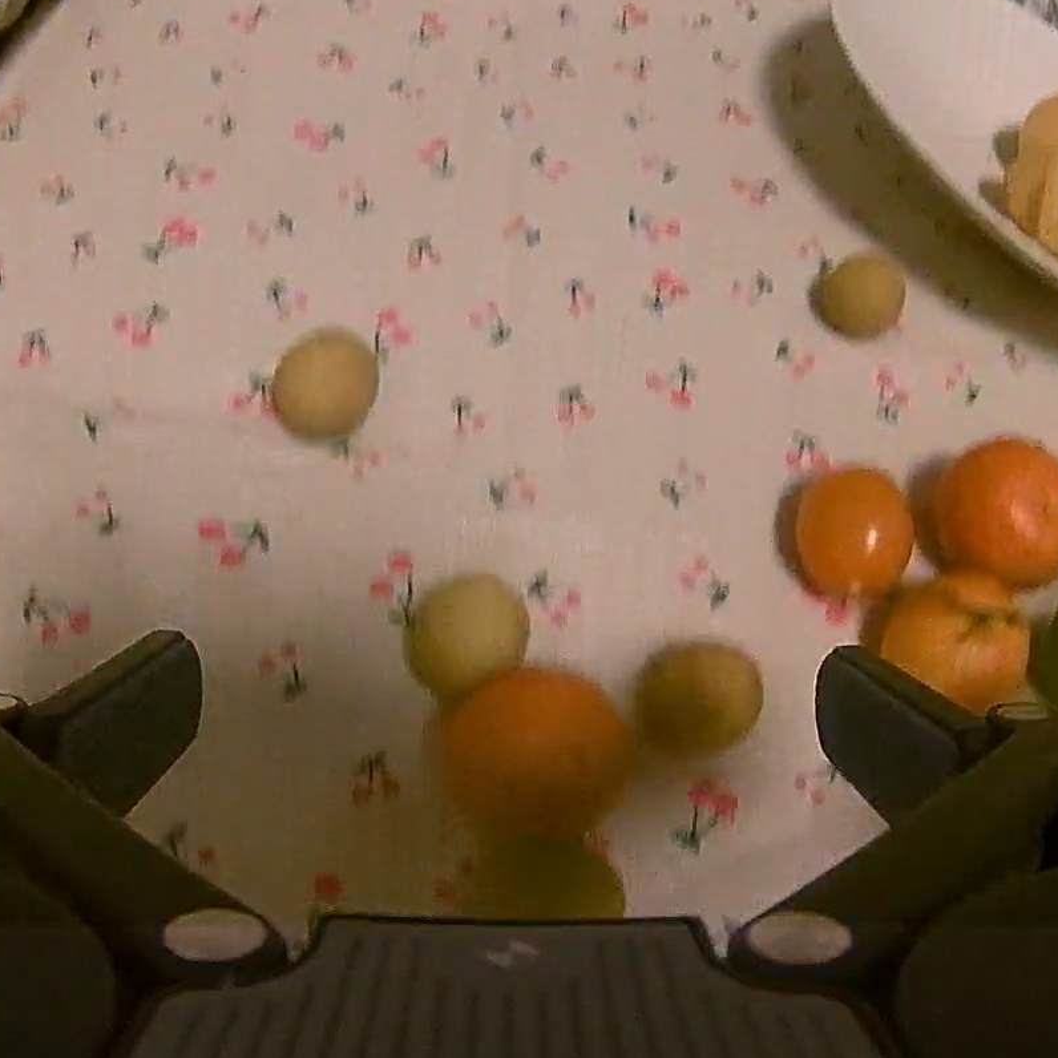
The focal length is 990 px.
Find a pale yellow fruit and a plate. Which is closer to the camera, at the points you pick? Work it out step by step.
Pale yellow fruit: at (468, 635), depth: about 21.1 cm
Plate: at (954, 65), depth: about 38.5 cm
Compare the depths: 21.1 < 38.5
Answer: pale yellow fruit
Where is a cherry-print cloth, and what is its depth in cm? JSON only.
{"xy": [572, 168], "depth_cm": 33.3}
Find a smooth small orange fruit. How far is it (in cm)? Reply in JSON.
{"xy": [852, 516], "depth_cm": 23.7}
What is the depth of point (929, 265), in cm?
33.2
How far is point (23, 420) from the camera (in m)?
0.245
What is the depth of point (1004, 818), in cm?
7.3
